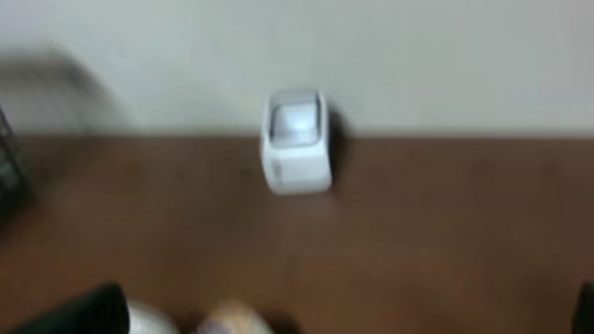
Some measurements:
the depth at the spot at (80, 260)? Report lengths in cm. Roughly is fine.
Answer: Roughly 59 centimeters.
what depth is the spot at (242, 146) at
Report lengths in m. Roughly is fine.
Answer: The spot at (242, 146) sits about 0.71 meters away.
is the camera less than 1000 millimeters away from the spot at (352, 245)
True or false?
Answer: true
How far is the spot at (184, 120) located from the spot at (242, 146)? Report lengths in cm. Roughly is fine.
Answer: The distance is about 15 centimeters.
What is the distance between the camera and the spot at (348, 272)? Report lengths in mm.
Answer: 475 millimeters.
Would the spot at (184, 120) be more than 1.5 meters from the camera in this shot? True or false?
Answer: false
